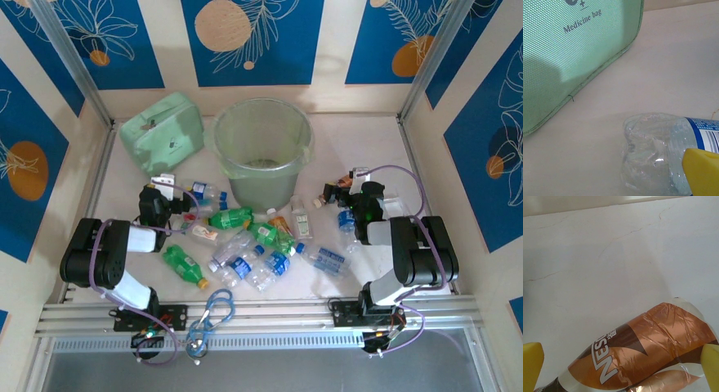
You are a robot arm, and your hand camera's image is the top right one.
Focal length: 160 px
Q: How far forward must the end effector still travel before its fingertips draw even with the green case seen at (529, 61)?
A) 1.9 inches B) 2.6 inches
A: B
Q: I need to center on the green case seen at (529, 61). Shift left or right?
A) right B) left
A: B
